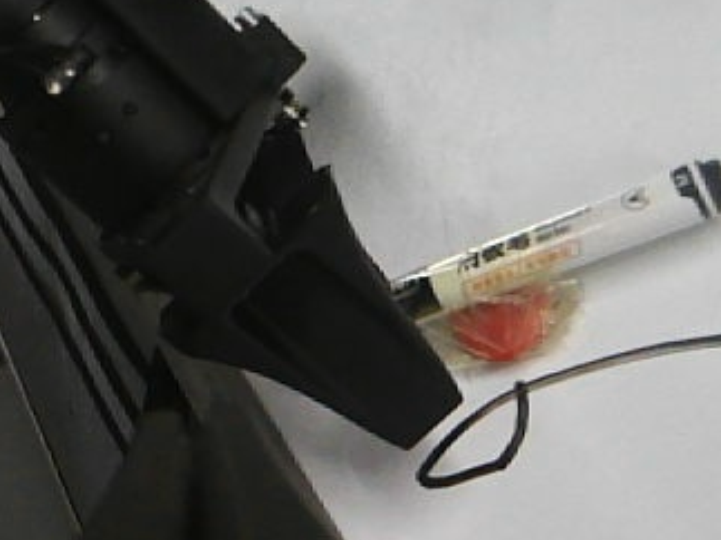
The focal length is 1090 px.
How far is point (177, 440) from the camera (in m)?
0.102
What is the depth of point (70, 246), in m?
0.457
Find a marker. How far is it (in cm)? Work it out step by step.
Pixel: (690, 195)
Opposite edges: (555, 217), (574, 269)
Size in the image = √((574 − 555)² + (269 − 217)²) = 55 px
Actual size ≈ 1.5 cm
Distance = focal length × actual size / size in the image = 1090 × 1.5 / 55 = 29.7 cm
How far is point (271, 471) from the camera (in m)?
0.096
